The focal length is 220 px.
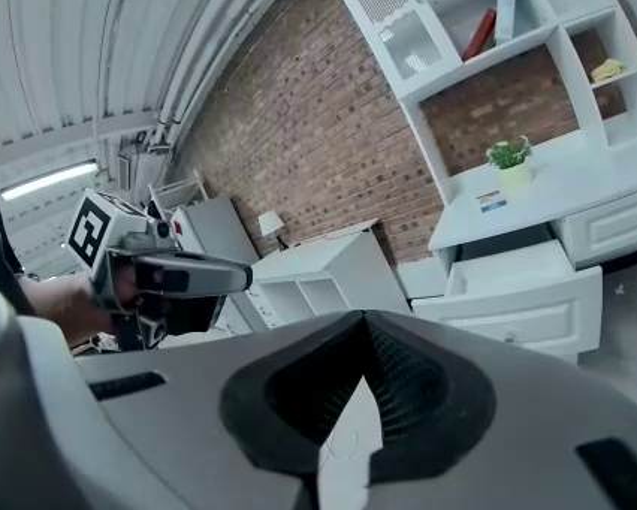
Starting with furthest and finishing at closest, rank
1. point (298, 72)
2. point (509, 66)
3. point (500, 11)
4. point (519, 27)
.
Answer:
point (298, 72) > point (509, 66) > point (519, 27) > point (500, 11)

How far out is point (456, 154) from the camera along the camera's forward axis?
3.114 feet

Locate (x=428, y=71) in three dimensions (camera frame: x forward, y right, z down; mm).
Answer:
(599, 397, -691)

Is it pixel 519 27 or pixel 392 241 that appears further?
pixel 392 241

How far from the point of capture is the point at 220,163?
7.794 feet

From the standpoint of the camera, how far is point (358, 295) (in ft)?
4.039

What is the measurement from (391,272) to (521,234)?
89.2 centimetres

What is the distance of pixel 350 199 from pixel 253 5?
64.51 inches

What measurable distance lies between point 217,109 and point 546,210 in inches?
106.17

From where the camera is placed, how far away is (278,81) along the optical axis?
1.391 metres

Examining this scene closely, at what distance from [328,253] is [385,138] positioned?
0.755 meters

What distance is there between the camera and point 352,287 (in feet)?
3.951

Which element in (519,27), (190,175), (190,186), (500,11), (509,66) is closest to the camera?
(500,11)

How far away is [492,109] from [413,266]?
1079mm

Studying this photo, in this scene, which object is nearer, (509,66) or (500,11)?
(500,11)

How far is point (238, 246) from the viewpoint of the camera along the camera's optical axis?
8.134 feet

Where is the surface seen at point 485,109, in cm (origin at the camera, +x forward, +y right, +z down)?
(74.0, 79.3, -67.9)

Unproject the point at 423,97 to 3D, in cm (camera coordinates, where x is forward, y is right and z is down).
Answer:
(82.6, 49.0, -74.8)

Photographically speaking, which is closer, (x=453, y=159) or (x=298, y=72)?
(x=453, y=159)

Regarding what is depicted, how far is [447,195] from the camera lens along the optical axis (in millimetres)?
884

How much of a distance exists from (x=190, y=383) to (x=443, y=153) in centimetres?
129.2

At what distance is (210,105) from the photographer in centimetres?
205.3

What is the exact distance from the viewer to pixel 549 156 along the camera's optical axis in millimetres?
594
